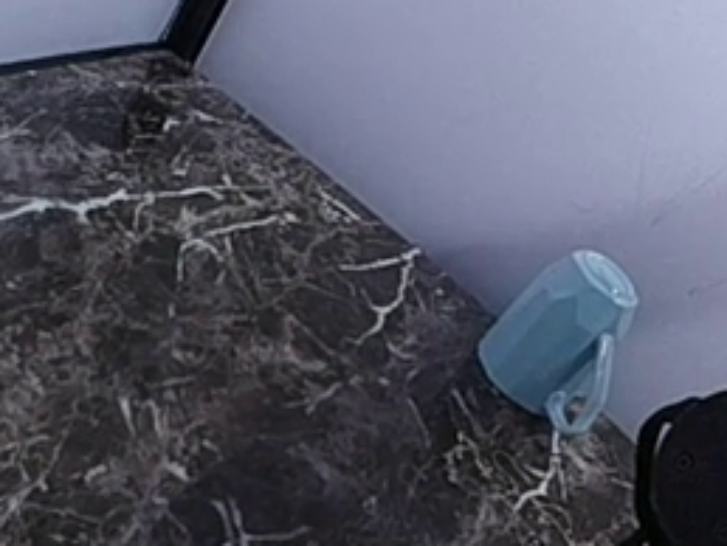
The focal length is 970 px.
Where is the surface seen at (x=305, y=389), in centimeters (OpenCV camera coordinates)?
(-3.5, 7.1, 58.4)

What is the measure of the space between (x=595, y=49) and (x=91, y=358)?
1.647 ft

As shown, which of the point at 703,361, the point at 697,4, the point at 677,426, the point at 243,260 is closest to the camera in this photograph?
the point at 677,426

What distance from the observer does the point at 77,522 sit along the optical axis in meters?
0.413

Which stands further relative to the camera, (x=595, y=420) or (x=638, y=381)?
(x=638, y=381)

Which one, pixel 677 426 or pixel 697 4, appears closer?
pixel 677 426

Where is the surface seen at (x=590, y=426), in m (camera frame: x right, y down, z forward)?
(0.181, 0.117, 0.747)

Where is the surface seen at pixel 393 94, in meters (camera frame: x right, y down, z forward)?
(0.029, -0.162, 0.876)

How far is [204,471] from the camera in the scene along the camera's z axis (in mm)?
484

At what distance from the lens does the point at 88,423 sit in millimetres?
464

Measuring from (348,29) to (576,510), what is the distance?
1.565 ft

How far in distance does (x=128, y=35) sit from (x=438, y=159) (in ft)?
1.006

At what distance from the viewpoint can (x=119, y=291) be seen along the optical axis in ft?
1.831

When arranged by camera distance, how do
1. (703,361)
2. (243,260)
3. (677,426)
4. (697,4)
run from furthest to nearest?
(703,361), (697,4), (243,260), (677,426)

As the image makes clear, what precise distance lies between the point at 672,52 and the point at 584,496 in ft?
1.184

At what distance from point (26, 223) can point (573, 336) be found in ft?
1.257

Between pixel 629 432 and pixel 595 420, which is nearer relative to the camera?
pixel 595 420

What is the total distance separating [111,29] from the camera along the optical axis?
0.834 meters

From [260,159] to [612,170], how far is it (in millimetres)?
296

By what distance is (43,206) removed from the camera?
1.904 ft

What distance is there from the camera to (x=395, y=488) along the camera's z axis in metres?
0.561

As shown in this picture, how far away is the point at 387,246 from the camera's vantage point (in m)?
0.789

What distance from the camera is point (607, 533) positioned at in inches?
25.56
